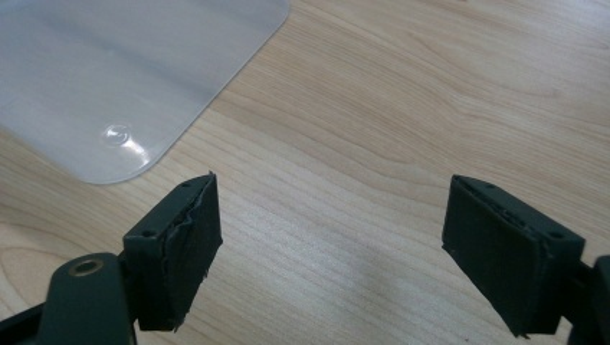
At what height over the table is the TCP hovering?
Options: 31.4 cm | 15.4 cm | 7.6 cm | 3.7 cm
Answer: 3.7 cm
